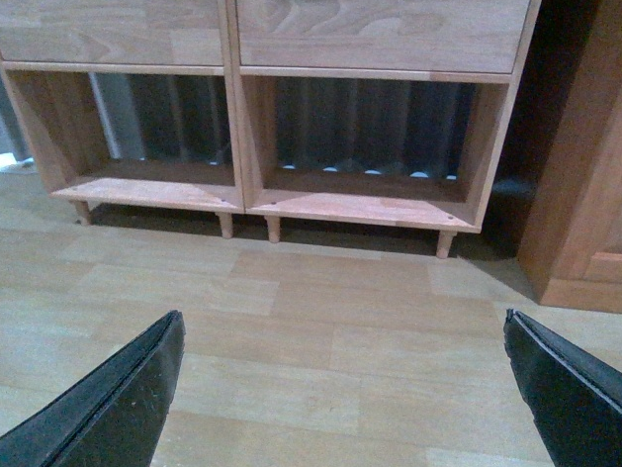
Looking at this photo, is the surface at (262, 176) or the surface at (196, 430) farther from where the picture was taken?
The surface at (262, 176)
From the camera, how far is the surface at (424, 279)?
92.9 centimetres
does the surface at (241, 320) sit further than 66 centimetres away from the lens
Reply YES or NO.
YES
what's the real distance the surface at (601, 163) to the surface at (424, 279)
41.4 centimetres
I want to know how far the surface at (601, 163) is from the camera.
72.4 centimetres
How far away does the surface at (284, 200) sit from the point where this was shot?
111.7 centimetres
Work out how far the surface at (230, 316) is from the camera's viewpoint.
84.3 centimetres
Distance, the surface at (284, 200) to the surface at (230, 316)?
39.7 centimetres
